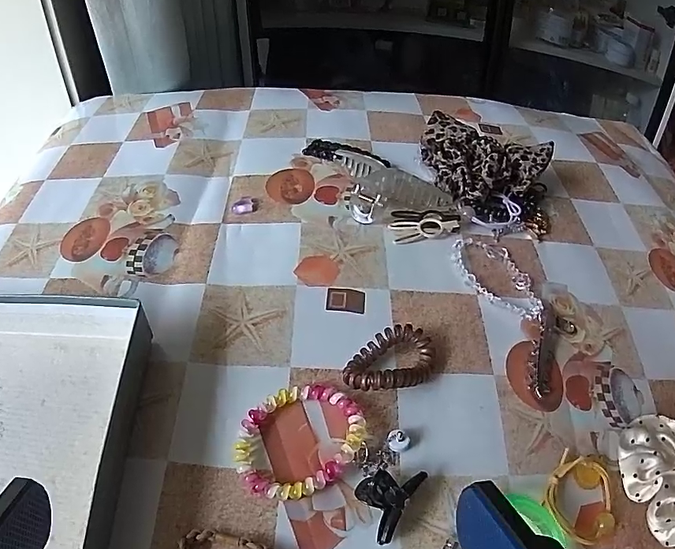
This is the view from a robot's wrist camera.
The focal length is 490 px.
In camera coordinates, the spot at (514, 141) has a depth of 502 mm.
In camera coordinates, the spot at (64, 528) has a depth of 201 mm.
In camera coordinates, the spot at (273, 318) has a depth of 313 mm.
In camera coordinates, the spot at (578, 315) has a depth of 334 mm.
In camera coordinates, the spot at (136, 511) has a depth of 217 mm.
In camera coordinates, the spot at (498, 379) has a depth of 291 mm.
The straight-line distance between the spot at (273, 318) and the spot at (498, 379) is 151 mm.
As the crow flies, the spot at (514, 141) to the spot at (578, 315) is 241 mm.
